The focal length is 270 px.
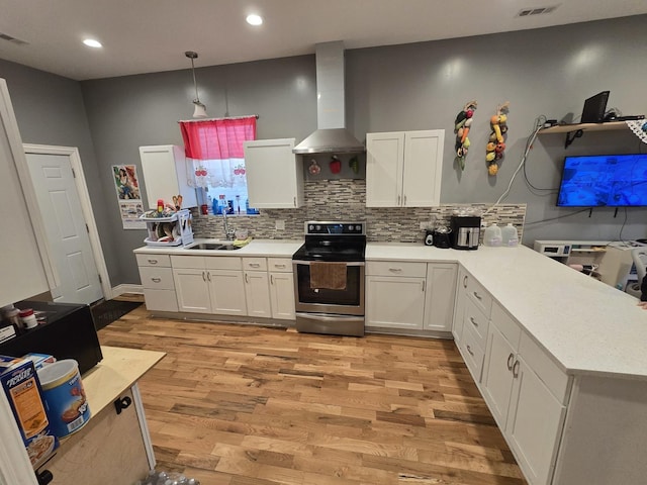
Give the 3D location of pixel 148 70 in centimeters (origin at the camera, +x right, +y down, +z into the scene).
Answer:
(-203, -200, 316)

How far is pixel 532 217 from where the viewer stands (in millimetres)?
2809

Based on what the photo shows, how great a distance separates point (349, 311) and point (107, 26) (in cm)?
321

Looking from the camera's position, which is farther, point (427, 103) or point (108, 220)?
point (108, 220)

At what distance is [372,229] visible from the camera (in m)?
3.12

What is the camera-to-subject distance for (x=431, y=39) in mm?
2639

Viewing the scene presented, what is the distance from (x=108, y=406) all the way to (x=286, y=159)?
2.36 metres

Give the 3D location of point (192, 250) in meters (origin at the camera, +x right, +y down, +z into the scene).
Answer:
(-1.47, 0.09, 3.07)

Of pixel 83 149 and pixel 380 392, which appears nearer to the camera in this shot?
pixel 380 392

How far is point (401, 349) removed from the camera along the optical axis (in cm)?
257

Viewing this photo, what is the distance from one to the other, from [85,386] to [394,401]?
1819 millimetres

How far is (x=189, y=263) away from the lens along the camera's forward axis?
118 inches

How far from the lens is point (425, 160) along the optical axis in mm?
2596

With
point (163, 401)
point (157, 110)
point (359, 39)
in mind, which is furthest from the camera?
point (157, 110)

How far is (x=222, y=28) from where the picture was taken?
7.59ft

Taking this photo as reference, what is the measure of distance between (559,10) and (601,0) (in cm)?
24

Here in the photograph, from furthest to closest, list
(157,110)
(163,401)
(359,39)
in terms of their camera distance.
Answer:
(157,110)
(359,39)
(163,401)

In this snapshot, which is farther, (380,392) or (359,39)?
(359,39)

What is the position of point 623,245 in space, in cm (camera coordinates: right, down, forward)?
(280, 2, 255)

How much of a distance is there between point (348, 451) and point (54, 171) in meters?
4.22

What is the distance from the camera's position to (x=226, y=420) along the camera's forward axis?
6.15 feet

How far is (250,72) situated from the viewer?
3.03 m

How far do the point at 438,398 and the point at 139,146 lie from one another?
14.0 feet
